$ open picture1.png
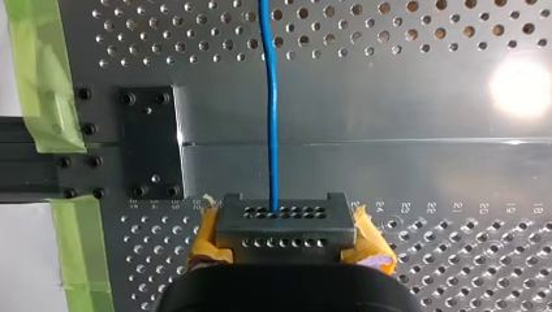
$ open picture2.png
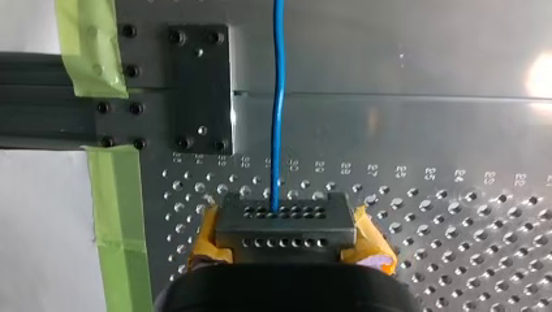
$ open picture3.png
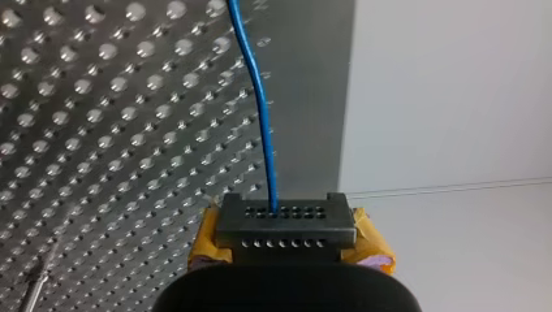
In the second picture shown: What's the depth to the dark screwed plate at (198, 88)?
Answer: 30.3 cm
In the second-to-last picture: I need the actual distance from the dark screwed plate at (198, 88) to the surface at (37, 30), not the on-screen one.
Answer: 14.2 cm
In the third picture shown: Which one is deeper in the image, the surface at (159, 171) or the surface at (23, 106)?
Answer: the surface at (159, 171)
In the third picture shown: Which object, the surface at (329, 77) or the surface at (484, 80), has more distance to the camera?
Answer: the surface at (484, 80)
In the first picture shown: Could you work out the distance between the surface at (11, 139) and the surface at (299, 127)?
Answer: 27.4 cm
